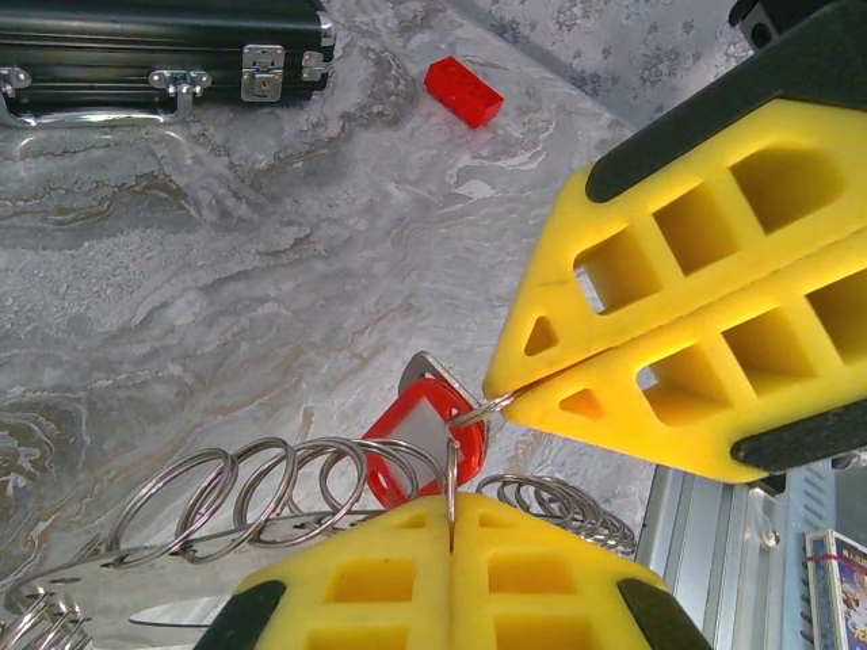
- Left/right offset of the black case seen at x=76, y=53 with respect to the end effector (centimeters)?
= 20.6 to the left
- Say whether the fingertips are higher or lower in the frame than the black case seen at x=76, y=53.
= lower
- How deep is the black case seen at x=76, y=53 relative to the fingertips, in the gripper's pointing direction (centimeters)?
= 25.7
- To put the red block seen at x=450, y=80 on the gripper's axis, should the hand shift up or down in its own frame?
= up
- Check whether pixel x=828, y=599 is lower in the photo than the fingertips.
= yes
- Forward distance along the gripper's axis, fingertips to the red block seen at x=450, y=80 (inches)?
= 16.9
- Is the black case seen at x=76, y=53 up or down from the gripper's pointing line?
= up
